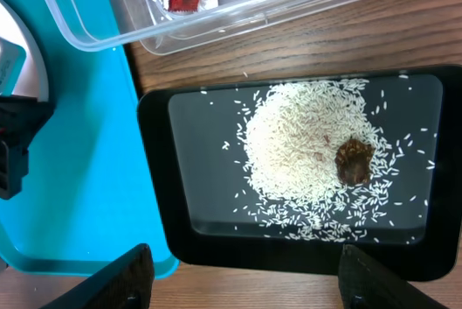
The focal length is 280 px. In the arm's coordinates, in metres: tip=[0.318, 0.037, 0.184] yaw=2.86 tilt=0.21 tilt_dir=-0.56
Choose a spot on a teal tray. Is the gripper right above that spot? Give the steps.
Teal tray: pixel (81, 214)
Spot straight below the gripper: (285, 123)
Offset right in the image ≈ -0.258 m
Offset up in the image ≈ -0.139 m
Image right, in the arm's axes = (cos(yaw), sin(yaw)) = (cos(2.86), sin(2.86)) = (-0.961, 0.278)
Image up, in the arm's axes = (-sin(yaw), cos(yaw)) = (-0.278, -0.961)
Move = offset right * image right + offset up * image up = -0.258 * (-0.961, 0.278) + (-0.139) * (-0.278, -0.961) = (0.287, 0.062) m
Target = tip + move = (0.318, 0.037) + (0.287, 0.062) = (0.605, 0.099) m
Length of the move = sqrt(0.287^2 + 0.062^2) = 0.294 m
Lined up (within 0.02 m)? 0.294 >= 0.02, so no
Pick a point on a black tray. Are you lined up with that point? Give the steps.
Black tray: pixel (215, 236)
Spot straight below the gripper: (285, 123)
Offset right in the image ≈ -0.074 m
Offset up in the image ≈ -0.141 m
Image right, in the arm's axes = (cos(yaw), sin(yaw)) = (cos(2.86), sin(2.86)) = (-0.961, 0.278)
Image up, in the arm's axes = (-sin(yaw), cos(yaw)) = (-0.278, -0.961)
Move = offset right * image right + offset up * image up = -0.074 * (-0.961, 0.278) + (-0.141) * (-0.278, -0.961) = (0.110, 0.115) m
Target = tip + move = (0.318, 0.037) + (0.110, 0.115) = (0.428, 0.152) m
Length of the move = sqrt(0.110^2 + 0.115^2) = 0.159 m
Lined up (within 0.02 m)? 0.159 >= 0.02, so no
